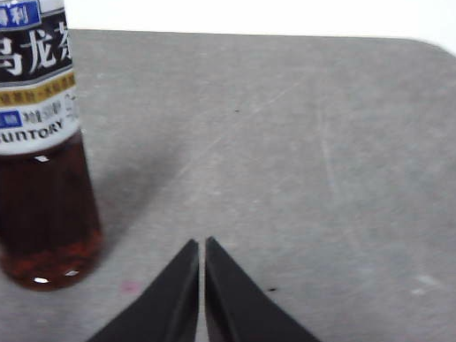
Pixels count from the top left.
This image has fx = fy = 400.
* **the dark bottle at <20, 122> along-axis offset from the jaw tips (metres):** 0.072
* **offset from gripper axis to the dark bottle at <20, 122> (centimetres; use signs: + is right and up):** -8.2, 2.0
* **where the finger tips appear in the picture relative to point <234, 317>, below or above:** above
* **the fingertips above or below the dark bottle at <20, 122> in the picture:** below
